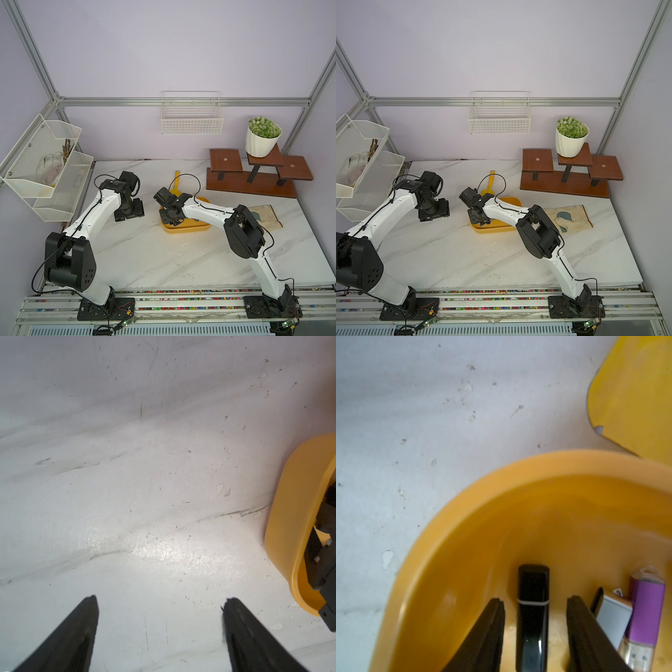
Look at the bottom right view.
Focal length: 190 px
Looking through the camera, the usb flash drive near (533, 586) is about ten centimetres away.
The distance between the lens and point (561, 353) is ten centimetres.
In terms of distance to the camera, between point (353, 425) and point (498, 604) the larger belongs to point (353, 425).
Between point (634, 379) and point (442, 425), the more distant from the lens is point (442, 425).
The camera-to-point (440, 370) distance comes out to twelve centimetres.
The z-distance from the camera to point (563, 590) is eleven centimetres.
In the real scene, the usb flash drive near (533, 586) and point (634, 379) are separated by twelve centimetres, point to point.
